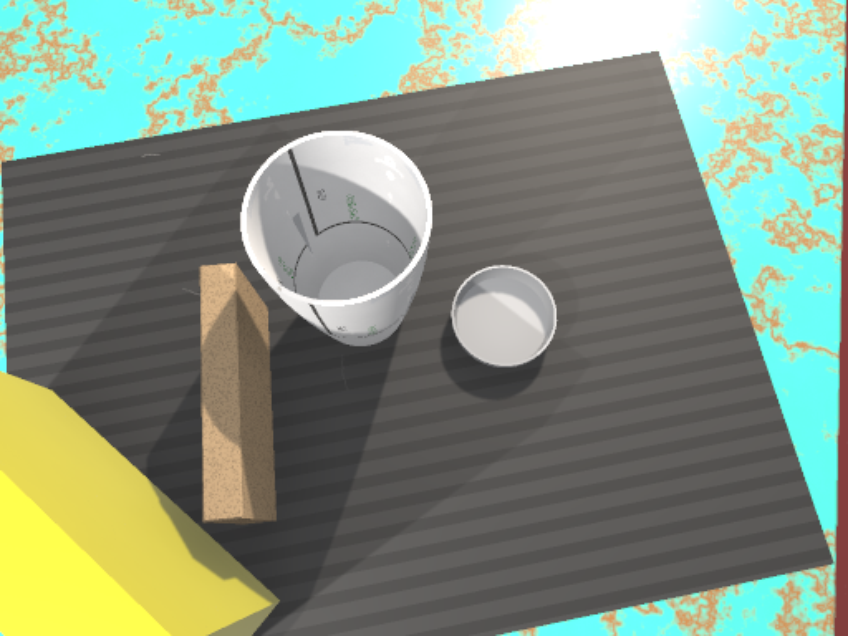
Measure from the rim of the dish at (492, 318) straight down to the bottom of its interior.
~0.4 inches
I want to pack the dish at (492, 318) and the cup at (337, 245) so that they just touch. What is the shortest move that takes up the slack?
~0.9 inches
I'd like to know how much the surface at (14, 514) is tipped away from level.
~0°
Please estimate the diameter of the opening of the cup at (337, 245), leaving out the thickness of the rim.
~3.0 inches
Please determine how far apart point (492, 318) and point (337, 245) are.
~3.9 inches
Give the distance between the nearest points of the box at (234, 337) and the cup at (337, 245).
~0.7 inches
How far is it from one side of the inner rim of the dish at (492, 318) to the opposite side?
~2.2 inches
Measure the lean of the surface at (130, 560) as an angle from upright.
~0°
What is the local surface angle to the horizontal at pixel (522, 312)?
~0°
